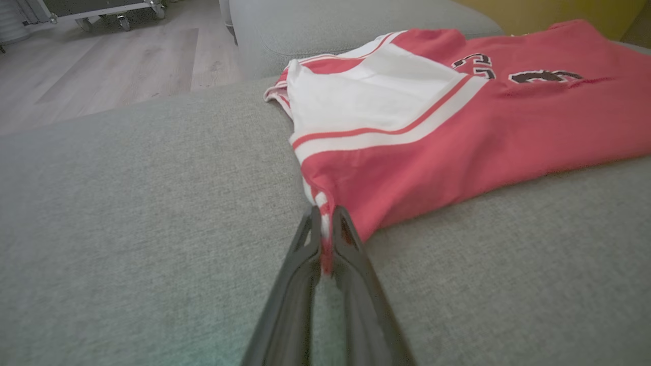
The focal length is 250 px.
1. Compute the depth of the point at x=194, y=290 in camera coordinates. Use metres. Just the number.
0.100
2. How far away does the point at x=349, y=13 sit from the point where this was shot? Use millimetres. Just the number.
489
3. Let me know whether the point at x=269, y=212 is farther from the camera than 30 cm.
no
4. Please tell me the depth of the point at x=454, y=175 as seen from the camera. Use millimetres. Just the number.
125
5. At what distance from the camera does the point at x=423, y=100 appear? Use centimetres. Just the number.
16.3
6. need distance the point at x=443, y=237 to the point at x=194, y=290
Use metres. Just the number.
0.110
